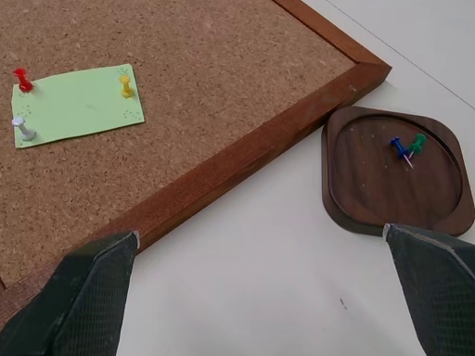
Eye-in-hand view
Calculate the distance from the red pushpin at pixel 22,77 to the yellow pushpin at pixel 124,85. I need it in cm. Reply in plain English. Approximately 6.1 cm.
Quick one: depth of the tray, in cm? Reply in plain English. About 22.6 cm.
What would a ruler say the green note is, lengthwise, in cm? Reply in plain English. Estimated 7.5 cm.
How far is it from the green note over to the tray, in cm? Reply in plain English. Roughly 20.2 cm.
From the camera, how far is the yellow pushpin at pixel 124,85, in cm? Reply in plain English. Approximately 22.4 cm.
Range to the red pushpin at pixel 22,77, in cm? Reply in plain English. Somewhere near 21.8 cm.
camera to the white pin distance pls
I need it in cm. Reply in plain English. Close to 20.1 cm.
